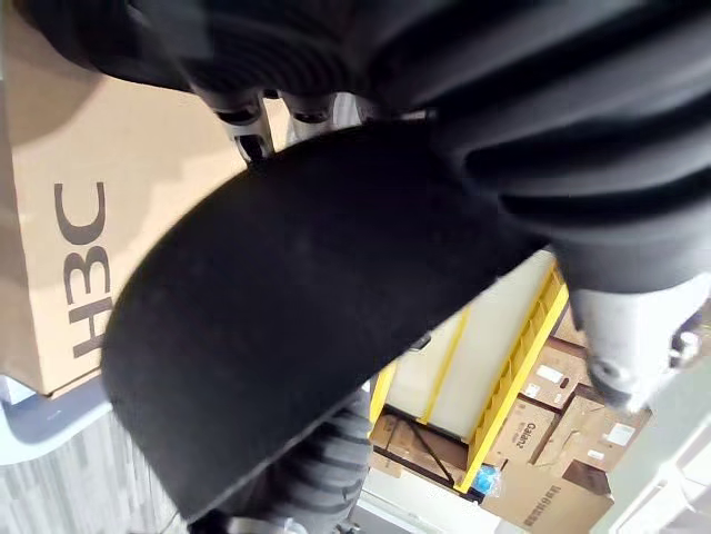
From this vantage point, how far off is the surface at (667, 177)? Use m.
0.056

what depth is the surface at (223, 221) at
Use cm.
10.3

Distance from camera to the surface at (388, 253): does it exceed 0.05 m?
Yes

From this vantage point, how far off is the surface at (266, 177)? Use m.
0.106

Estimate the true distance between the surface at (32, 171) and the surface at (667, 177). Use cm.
32.3

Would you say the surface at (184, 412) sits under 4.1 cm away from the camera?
No

